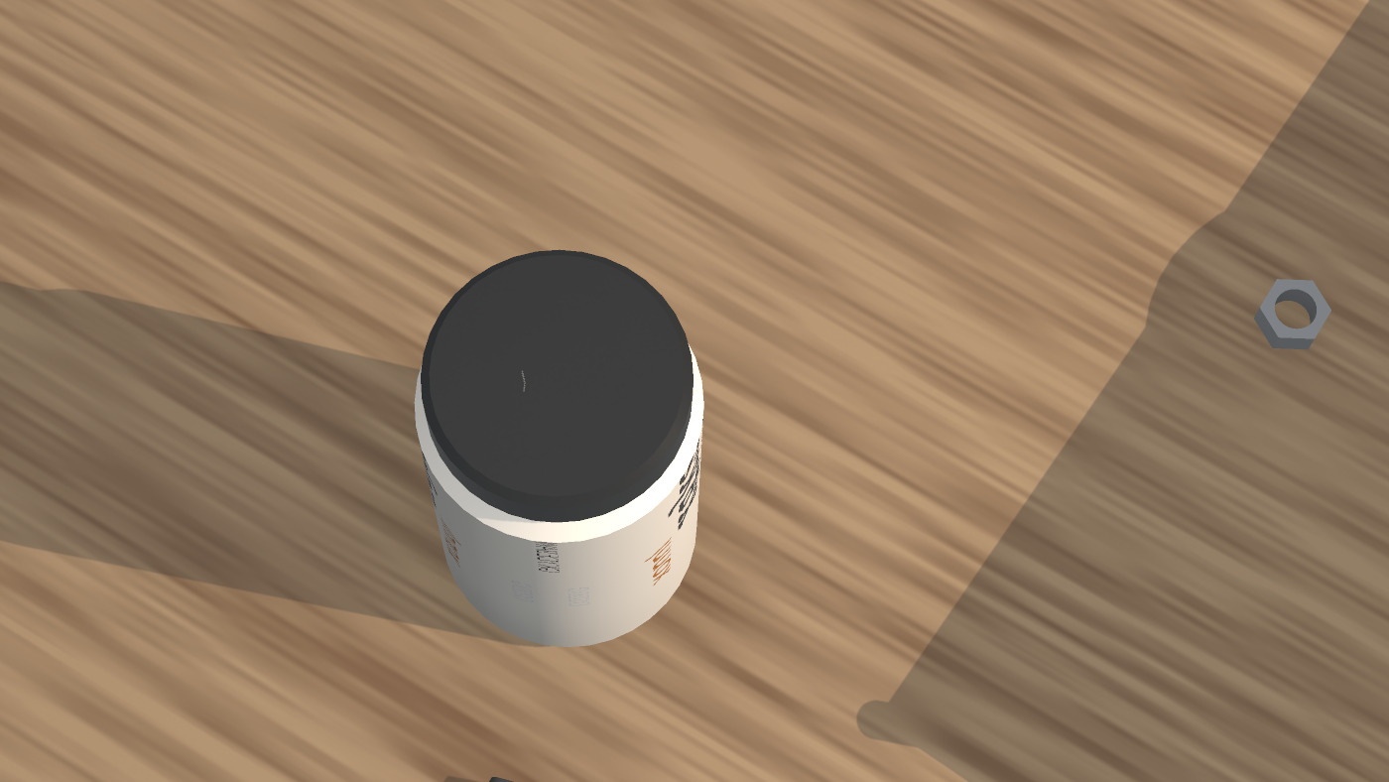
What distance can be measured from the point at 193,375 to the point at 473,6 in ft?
0.412

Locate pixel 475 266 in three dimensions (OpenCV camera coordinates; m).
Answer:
(-0.057, -0.032, 0.804)

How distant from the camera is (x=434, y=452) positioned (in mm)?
680

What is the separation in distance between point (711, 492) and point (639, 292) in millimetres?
122

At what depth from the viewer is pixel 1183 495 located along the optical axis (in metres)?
0.787

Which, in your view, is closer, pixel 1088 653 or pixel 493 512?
pixel 493 512

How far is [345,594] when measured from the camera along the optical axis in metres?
0.776

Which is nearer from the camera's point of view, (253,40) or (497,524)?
(497,524)

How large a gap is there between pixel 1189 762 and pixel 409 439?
212 millimetres

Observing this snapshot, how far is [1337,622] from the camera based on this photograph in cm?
77.7

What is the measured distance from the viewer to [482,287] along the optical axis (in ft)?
2.210

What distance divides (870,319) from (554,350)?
0.153 metres

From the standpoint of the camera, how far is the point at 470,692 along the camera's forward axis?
0.768 m

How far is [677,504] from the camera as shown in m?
0.697

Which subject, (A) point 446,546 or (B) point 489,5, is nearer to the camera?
(A) point 446,546

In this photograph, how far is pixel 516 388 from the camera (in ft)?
2.186

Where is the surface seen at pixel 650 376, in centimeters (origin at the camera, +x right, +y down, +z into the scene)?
(-1.0, -0.3, 66.8)
